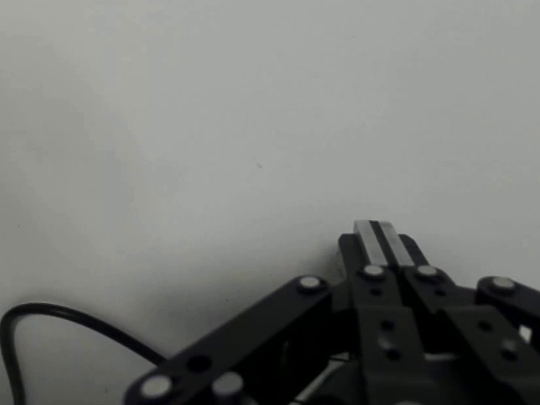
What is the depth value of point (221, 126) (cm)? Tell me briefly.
From the viewpoint of this photo, point (221, 126) is 20.0 centimetres away.
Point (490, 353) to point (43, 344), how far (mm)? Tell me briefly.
Going straight from point (490, 353) to point (43, 344) covers 310 millimetres.
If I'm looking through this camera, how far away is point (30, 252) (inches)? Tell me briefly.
The distance between the lens and point (30, 252) is 10.3 inches.
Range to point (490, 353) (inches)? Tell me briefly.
From the viewpoint of this photo, point (490, 353) is 3.4 inches away.
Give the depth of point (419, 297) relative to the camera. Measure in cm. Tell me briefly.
The range from the camera to point (419, 297) is 11.5 centimetres.
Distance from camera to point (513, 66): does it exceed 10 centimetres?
Yes
